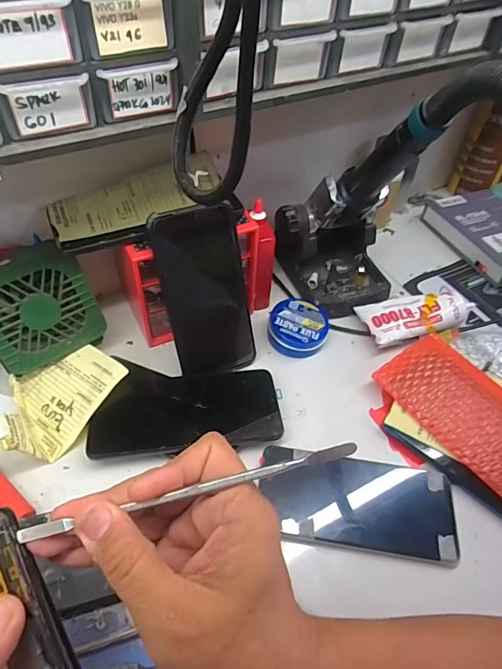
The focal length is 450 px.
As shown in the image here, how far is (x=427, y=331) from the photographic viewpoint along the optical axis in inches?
18.79

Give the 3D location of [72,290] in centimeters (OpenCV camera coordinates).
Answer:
(-16.3, -4.0, 41.1)

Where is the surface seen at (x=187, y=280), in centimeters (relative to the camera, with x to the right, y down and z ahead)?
(-5.7, -4.8, 40.3)

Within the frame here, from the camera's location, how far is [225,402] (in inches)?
16.25

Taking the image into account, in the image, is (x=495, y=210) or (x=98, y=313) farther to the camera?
(x=495, y=210)

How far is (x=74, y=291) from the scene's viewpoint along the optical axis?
1.352 feet

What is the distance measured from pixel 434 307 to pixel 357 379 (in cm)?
12.1

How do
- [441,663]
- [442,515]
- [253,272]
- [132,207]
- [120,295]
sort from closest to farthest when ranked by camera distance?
[441,663] → [442,515] → [132,207] → [253,272] → [120,295]

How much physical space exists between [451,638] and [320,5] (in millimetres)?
396

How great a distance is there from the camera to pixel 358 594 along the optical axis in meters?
0.33

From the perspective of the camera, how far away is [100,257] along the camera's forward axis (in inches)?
19.88

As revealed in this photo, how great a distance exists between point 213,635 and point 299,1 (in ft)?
1.18

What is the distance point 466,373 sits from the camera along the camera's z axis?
17.19 inches

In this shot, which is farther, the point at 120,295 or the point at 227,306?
the point at 120,295

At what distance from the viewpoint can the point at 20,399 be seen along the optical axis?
0.41m

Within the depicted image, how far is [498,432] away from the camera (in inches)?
15.66

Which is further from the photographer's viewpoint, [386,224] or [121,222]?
[386,224]

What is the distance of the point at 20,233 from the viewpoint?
16.61 inches

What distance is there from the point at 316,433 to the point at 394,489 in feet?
0.27

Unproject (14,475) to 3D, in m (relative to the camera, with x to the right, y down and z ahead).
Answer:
(-0.198, 0.118, 0.377)

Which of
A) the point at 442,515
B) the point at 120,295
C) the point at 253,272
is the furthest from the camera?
the point at 120,295

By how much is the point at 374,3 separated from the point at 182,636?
1.309 feet

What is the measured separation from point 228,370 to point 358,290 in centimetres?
17.9
